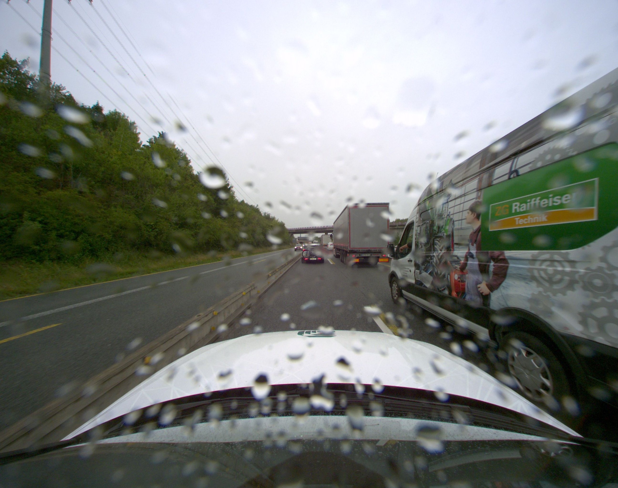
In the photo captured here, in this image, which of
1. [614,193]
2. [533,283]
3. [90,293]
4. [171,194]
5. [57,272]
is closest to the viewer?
[614,193]

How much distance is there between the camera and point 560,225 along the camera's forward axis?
181 centimetres

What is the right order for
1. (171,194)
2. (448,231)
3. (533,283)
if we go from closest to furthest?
(533,283) < (448,231) < (171,194)

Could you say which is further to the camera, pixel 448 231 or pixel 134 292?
pixel 134 292

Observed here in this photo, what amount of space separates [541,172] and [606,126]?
0.49 meters

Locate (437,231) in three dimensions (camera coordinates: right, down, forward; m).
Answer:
(1.97, -0.18, 3.68)

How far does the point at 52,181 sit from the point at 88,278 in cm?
1052

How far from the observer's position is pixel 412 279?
472 centimetres

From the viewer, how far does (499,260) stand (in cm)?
238

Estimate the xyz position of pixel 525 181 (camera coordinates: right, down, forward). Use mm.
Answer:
(1969, -562, 2147)

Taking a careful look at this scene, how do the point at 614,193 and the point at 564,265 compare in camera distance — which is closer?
the point at 614,193

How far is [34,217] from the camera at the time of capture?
10.7 metres

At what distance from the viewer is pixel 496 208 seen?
247 centimetres

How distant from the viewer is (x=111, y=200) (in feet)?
56.0

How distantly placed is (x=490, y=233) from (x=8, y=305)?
35.1ft

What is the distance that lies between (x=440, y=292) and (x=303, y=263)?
47.1 feet

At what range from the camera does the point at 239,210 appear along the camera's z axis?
47628 mm

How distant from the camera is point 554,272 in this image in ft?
5.99

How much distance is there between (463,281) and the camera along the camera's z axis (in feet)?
9.88

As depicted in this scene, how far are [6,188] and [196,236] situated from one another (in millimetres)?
14761

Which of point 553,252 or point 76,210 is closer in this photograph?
point 553,252

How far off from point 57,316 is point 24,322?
454 millimetres

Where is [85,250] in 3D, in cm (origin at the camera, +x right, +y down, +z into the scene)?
(-1252, 44, 1272)
